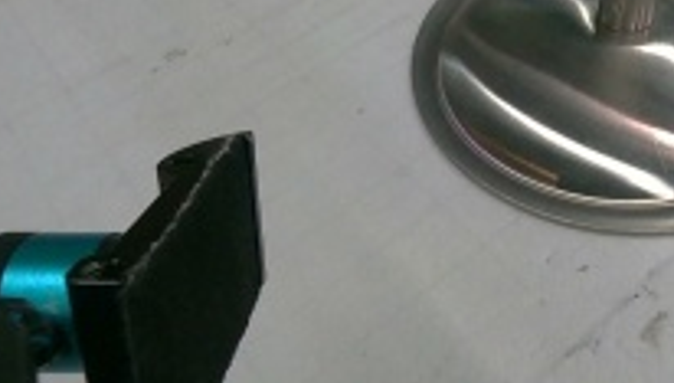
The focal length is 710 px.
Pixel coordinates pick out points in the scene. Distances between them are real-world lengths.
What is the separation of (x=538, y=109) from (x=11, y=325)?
0.598 ft

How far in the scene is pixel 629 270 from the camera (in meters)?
0.191

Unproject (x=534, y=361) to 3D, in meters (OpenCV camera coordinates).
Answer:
(0.051, 0.044, 0.181)

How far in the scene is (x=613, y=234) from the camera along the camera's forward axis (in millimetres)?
199

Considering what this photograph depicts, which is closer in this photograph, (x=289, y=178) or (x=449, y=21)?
(x=289, y=178)

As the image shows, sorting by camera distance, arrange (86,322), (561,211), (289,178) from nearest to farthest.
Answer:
(86,322) → (561,211) → (289,178)

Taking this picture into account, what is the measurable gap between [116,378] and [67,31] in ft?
0.863

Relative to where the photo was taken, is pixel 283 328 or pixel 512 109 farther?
pixel 512 109

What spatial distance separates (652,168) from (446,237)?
0.066 meters

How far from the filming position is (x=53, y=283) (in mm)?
79

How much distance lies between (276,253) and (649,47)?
139 mm

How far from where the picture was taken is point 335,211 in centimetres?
22.1

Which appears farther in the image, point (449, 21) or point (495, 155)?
point (449, 21)

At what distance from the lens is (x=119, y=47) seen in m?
0.293

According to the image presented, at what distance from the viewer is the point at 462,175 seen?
0.219m

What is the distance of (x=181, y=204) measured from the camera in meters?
0.083

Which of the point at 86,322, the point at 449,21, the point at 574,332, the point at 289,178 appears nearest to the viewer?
the point at 86,322

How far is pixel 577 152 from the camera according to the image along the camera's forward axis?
21.0 centimetres

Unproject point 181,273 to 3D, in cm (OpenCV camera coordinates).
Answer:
(-1.6, 0.9, 8.0)

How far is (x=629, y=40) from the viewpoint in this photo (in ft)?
0.747

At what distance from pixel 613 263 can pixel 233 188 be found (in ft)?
0.446

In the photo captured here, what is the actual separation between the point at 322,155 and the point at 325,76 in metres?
0.037

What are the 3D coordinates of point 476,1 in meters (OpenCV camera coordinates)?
(0.052, -0.071, 0.257)
